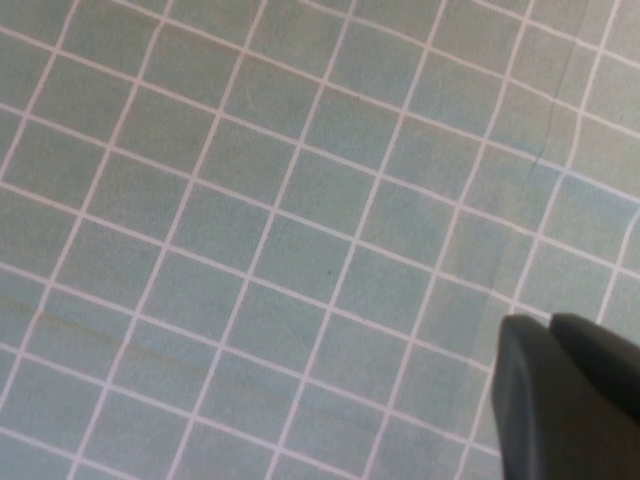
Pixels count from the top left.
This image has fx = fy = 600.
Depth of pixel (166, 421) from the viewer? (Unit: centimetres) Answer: Close to 33.3 cm.
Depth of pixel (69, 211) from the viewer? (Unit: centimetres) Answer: Close to 34.8 cm.
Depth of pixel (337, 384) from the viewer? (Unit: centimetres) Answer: Close to 34.2 cm.
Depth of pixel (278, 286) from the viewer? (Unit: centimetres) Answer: Close to 34.9 cm.
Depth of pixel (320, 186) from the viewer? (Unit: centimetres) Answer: Close to 35.9 cm.
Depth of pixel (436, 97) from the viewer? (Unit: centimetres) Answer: Close to 37.0 cm.
